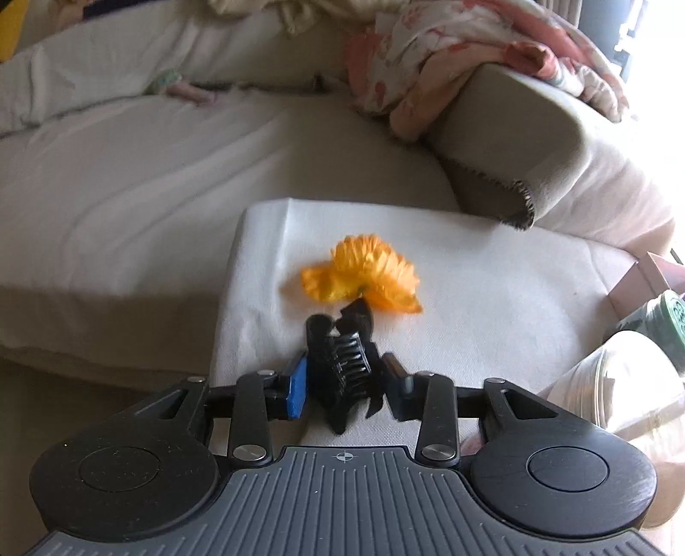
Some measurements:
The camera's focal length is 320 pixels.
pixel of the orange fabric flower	(x=364, y=274)
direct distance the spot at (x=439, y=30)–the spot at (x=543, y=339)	0.47m.
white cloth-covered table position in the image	(x=492, y=300)
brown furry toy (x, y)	Not in frame.
